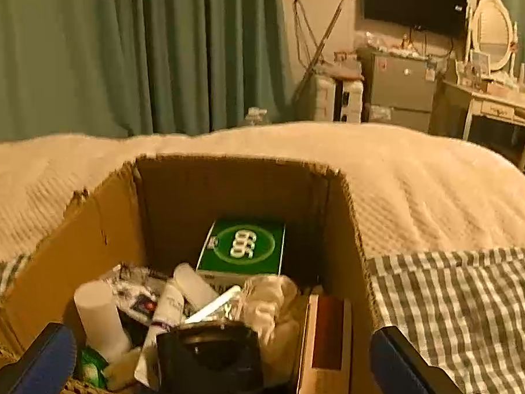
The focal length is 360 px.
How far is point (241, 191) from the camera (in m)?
0.362
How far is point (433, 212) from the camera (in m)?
0.443
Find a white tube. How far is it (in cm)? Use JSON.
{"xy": [95, 303], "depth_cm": 25.5}
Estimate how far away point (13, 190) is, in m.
0.531
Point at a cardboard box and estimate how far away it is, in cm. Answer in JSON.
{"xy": [153, 212], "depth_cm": 39.7}
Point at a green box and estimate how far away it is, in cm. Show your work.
Pixel: (240, 248)
Endpoints: (201, 253), (283, 253)
Apparent size = 283 - 201 = 82 px
Physical size ~ 7.6 cm
Depth = focal length * physical size / apparent size = 360 * 7.6 / 82 = 33.4 cm
